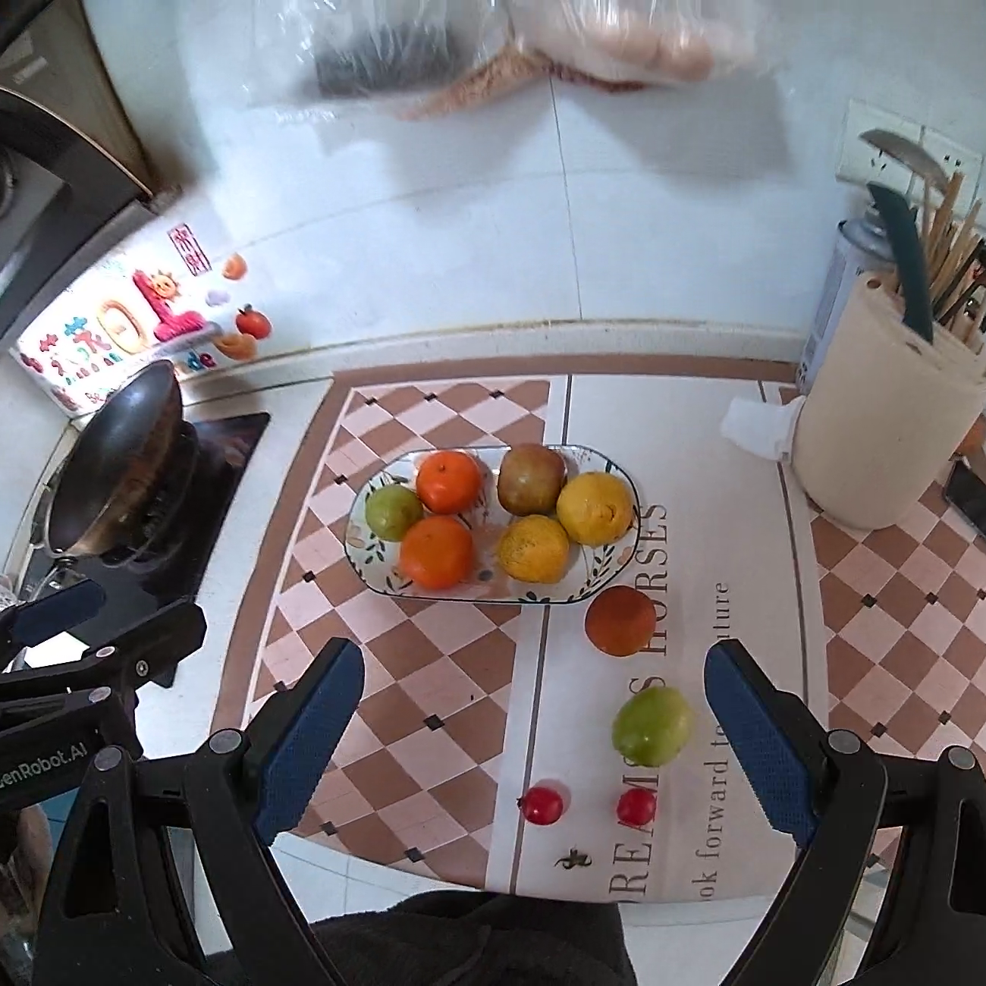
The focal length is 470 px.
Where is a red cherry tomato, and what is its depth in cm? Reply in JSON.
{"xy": [541, 806], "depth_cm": 29.5}
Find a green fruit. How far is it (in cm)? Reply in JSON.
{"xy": [651, 730], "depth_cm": 29.2}
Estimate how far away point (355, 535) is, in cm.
43.5
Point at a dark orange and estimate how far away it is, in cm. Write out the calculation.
Position in the image: (436, 549)
Edge pixels: (431, 589), (442, 516)
Size in pixels = sqrt((442 - 431)^2 + (589 - 516)^2) = 74 px
Real size ≈ 6.2 cm
Distance = focal length * real size / size in pixels = 470 * 6.2 / 74 = 39.4 cm
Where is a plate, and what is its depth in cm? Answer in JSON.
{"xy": [373, 560], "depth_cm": 42.9}
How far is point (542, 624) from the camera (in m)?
0.390
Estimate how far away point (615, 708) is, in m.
0.346
